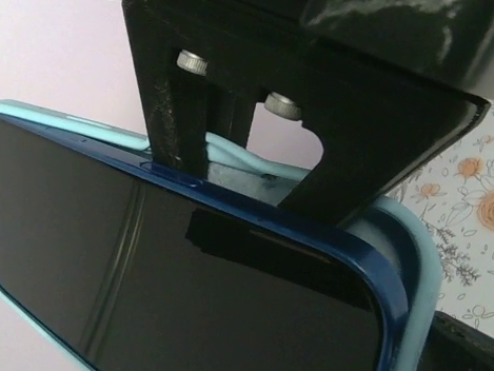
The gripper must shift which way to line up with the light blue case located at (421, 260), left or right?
right
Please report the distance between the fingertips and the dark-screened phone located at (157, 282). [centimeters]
1.7 cm
